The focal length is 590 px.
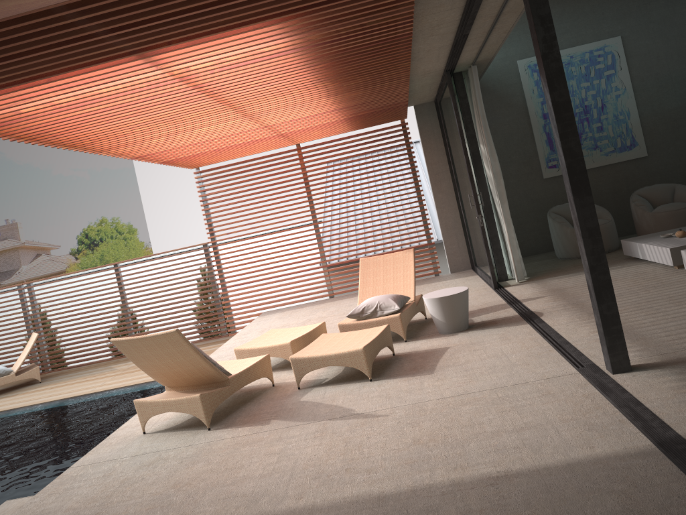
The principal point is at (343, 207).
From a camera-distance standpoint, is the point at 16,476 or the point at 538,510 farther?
the point at 16,476

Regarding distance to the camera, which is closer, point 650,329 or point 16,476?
point 650,329

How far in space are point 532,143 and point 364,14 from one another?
6.48 m

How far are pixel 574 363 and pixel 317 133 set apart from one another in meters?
6.31

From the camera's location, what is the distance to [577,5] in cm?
997

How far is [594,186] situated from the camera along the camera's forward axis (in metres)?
9.97

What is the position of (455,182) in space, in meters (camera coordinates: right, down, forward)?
(1.93, -0.43, 10.19)

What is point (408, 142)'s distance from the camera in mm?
10320

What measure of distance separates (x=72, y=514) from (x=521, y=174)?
8.39 m

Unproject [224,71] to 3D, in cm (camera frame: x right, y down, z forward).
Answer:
(-101, -116, 504)

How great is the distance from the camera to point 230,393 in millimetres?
4822

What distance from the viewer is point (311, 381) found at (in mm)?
5301

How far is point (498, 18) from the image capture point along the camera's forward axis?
19.2 ft

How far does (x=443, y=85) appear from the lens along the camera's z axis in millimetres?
8363

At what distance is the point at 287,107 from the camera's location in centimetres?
703

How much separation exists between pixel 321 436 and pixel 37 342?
9.89 meters

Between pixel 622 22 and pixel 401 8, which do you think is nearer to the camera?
pixel 401 8

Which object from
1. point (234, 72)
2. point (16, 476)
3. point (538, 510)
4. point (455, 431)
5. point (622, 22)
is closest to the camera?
point (538, 510)

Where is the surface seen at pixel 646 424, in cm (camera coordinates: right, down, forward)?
(154, 110, 300)

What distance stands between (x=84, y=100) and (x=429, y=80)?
4843 millimetres

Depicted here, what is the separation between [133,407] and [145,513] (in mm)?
4048

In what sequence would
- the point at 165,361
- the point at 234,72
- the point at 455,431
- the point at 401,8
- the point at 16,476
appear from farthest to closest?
the point at 16,476 > the point at 234,72 > the point at 165,361 > the point at 401,8 > the point at 455,431

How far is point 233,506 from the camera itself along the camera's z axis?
316 cm
